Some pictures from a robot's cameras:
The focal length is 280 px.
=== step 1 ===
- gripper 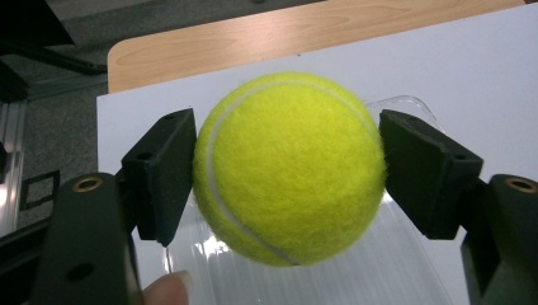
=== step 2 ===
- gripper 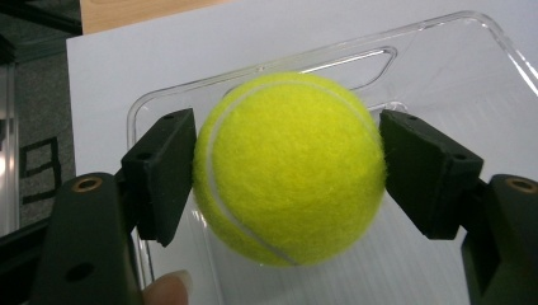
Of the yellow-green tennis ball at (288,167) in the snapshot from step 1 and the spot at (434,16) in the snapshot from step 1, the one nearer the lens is the yellow-green tennis ball at (288,167) in the snapshot from step 1.
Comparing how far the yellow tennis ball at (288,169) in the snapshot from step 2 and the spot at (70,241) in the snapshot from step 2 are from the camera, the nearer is the spot at (70,241) in the snapshot from step 2.
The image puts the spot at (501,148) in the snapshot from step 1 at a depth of 9 in.
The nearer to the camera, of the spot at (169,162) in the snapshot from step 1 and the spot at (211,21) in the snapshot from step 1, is the spot at (169,162) in the snapshot from step 1.
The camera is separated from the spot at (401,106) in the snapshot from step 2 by 7 in.
